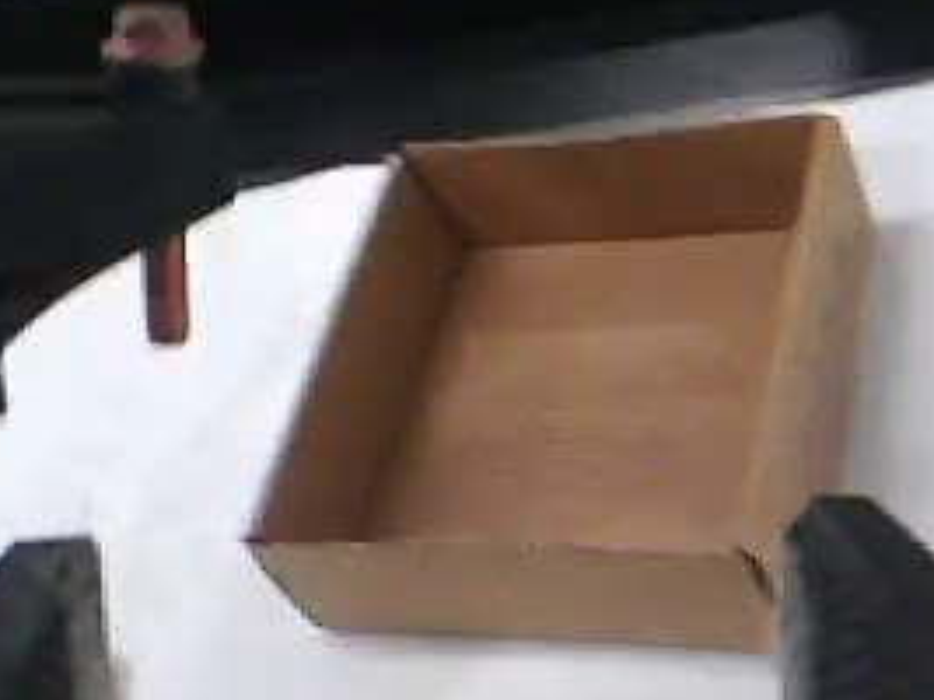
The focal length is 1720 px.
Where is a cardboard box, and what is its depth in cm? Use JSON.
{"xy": [498, 593], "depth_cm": 47.8}
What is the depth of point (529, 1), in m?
0.73
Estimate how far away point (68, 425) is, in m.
0.65
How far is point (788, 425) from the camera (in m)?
0.47
